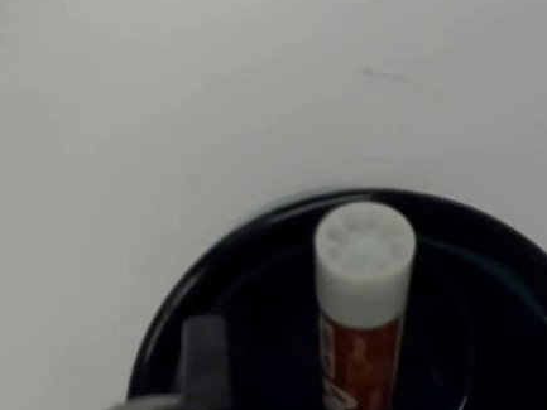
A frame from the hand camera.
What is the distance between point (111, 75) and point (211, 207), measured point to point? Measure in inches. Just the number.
1.9
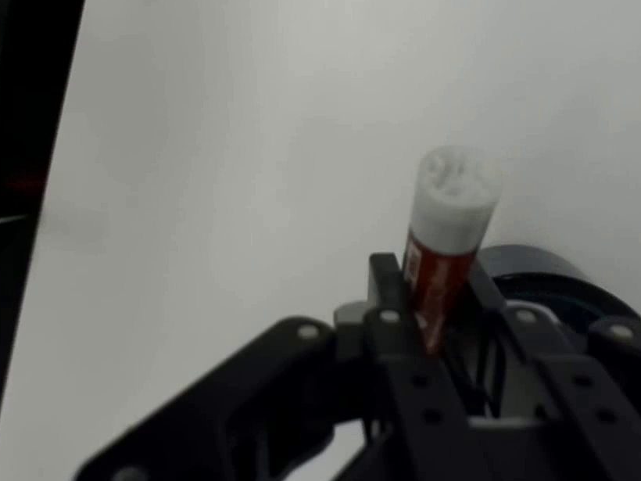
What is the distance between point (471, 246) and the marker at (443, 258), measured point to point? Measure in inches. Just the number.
0.3
